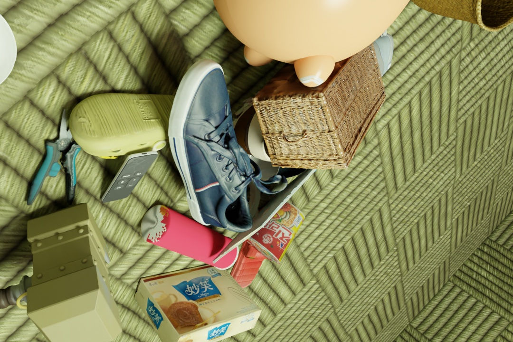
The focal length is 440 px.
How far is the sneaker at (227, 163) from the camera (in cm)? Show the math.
Opposite edges: (176, 91), (252, 223)
Physical size across the view ≈ 21.8 cm
Apparent size = √((252 - 176)² + (223 - 91)²) = 152 px
Depth = focal length × physical size / apparent size = 440 × 21.8 / 152 = 63.1 cm
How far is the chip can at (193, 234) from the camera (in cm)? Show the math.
Opposite edges: (142, 216), (234, 263)
Physical size across the view ≈ 19.3 cm
Apparent size = √((234 - 142)² + (263 - 216)²) = 103 px
Depth = focal length × physical size / apparent size = 440 × 19.3 / 103 = 82.4 cm
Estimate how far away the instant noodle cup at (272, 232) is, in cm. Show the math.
Opposite edges: (299, 210), (261, 253)
Physical size across the view ≈ 12.0 cm
Apparent size = √((299 - 261)² + (253 - 210)²) = 57 px
Depth = focal length × physical size / apparent size = 440 × 12.0 / 57 = 92.6 cm
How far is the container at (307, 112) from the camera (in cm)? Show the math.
Opposite edges: (253, 99), (384, 98)
Physical size across the view ≈ 18.7 cm
Apparent size = √((384 - 253)² + (99 - 98)²) = 131 px
Depth = focal length × physical size / apparent size = 440 × 18.7 / 131 = 62.8 cm
